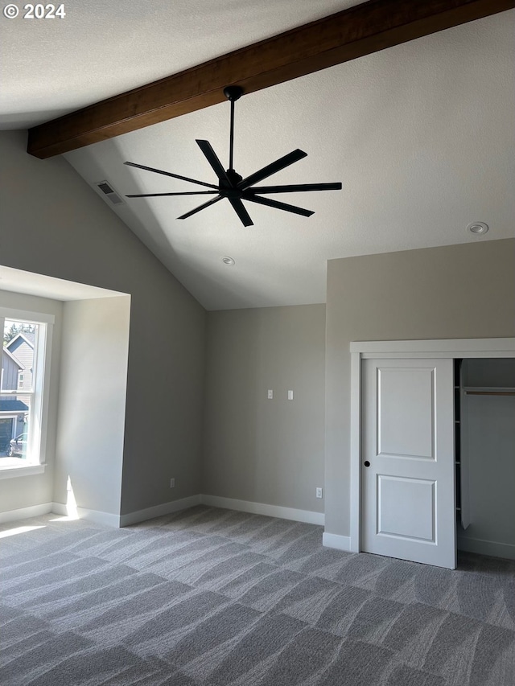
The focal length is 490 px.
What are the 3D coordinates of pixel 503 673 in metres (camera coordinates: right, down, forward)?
(1.37, 1.84, 2.75)

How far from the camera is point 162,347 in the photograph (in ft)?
19.3

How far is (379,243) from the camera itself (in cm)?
468

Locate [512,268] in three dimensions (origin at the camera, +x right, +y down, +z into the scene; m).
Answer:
(2.20, -0.64, 4.25)

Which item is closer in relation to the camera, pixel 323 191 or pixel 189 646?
pixel 189 646

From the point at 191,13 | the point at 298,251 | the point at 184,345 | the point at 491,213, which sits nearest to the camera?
the point at 191,13

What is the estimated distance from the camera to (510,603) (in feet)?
11.9

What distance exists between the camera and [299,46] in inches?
117

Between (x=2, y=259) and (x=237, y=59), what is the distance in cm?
251

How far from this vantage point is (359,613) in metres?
3.42

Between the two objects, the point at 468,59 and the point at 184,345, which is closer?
the point at 468,59

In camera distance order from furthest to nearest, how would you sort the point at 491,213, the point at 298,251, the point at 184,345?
the point at 184,345, the point at 298,251, the point at 491,213

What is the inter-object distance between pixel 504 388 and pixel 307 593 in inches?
99.4

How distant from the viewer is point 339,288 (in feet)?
16.4

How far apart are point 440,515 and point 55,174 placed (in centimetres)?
471

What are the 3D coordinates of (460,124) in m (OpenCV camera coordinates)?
(1.43, -1.54, 3.48)

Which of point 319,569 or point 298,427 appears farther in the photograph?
point 298,427

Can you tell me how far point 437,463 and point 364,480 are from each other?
27.9 inches

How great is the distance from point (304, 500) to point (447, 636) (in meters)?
2.63

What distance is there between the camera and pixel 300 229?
4.75 meters

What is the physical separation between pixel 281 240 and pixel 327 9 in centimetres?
233

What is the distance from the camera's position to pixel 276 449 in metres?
5.93

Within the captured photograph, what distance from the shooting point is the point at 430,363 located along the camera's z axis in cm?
455
